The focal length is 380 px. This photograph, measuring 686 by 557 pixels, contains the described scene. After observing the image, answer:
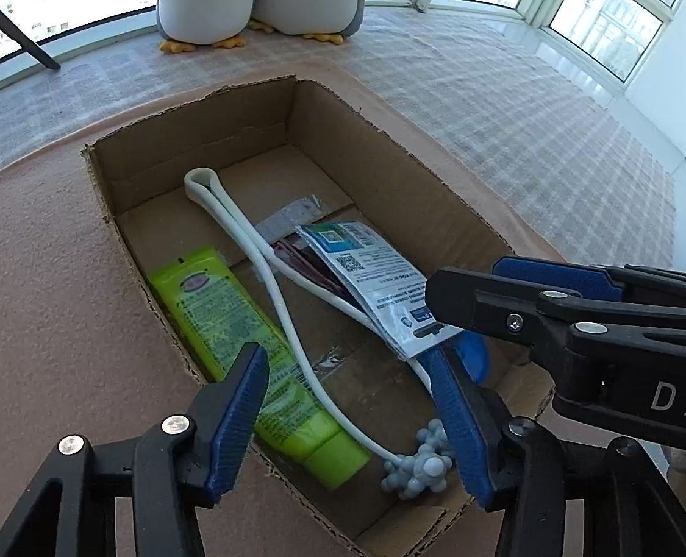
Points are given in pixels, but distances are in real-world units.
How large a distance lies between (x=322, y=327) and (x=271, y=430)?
74mm

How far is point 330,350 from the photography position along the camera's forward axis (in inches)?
8.31

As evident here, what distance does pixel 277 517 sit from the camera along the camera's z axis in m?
0.161

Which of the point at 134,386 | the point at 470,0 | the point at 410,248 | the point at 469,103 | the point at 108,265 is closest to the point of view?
the point at 134,386

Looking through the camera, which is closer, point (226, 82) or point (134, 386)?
point (134, 386)

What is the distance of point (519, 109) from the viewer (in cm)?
48.5

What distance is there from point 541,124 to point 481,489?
56.6 cm

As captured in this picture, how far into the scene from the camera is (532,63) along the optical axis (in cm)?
67.0

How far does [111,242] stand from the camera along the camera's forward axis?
0.704 feet

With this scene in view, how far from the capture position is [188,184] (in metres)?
0.225

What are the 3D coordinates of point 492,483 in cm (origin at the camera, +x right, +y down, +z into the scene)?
(3.0, 4.2, 6.3)

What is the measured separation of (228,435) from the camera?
8.0cm

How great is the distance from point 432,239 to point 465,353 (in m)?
0.078

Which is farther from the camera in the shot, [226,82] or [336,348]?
[226,82]

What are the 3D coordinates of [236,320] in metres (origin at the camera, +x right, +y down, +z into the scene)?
(-0.056, 0.022, 0.192)

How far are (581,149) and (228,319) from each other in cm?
57.0

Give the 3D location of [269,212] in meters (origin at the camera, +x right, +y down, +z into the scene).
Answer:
(-0.051, -0.045, 0.251)

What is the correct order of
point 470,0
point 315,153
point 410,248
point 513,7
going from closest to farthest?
point 410,248 < point 315,153 < point 470,0 < point 513,7

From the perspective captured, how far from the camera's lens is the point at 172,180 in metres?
0.236

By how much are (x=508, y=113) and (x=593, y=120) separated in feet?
1.028

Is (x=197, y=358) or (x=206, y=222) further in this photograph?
(x=206, y=222)

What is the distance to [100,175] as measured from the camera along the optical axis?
184 mm

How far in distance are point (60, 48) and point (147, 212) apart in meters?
0.325
